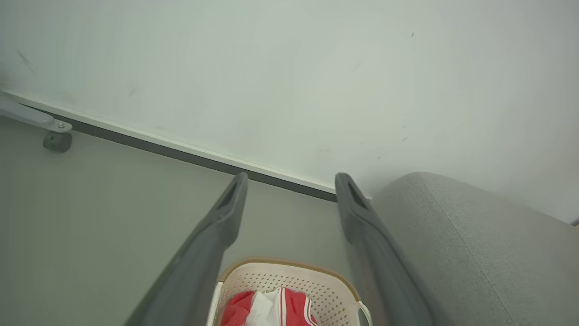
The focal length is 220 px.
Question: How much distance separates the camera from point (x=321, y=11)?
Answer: Somewhere near 47.3 centimeters.

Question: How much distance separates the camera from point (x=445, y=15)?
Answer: Somewhere near 48.2 centimeters.

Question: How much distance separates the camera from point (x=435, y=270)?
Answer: Somewhere near 45.1 centimeters.

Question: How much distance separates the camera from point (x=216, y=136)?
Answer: Somewhere near 65.3 centimeters.

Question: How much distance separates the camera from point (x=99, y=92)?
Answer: Somewhere near 55.1 centimeters.

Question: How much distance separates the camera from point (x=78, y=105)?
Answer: Somewhere near 56.7 centimeters.

